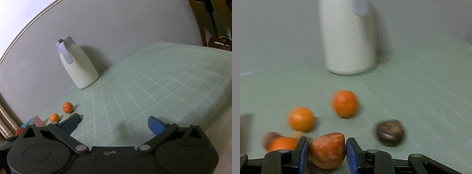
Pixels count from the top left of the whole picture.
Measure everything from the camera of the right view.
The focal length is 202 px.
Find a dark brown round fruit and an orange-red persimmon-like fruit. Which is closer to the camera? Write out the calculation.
Dark brown round fruit: at (390, 132), depth ≈ 24.5 cm
Orange-red persimmon-like fruit: at (327, 150), depth ≈ 15.6 cm
Compare the depths: 15.6 < 24.5
Answer: orange-red persimmon-like fruit
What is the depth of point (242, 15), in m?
0.489
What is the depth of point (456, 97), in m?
0.325
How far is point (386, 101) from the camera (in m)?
0.352
